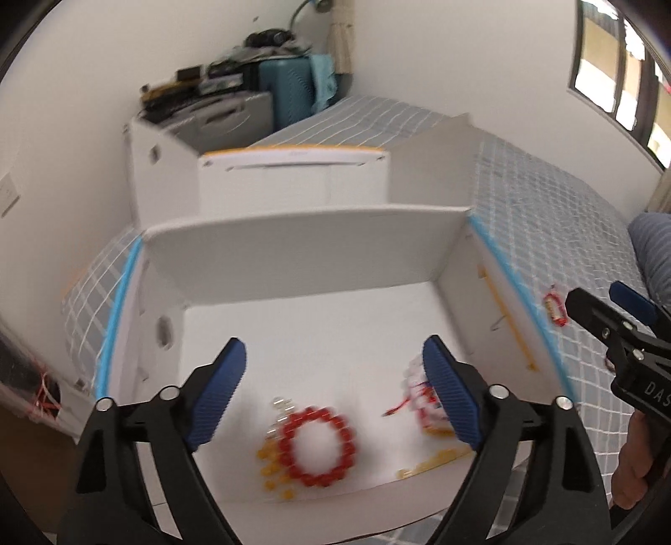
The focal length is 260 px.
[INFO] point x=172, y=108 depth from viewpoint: 50 centimeters
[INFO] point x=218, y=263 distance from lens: 23 centimeters
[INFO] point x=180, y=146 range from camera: 28 centimeters
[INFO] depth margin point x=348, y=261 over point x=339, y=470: 9 centimeters
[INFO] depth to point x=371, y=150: 43 centimeters
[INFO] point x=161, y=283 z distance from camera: 22 centimeters
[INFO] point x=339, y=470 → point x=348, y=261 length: 21 centimeters
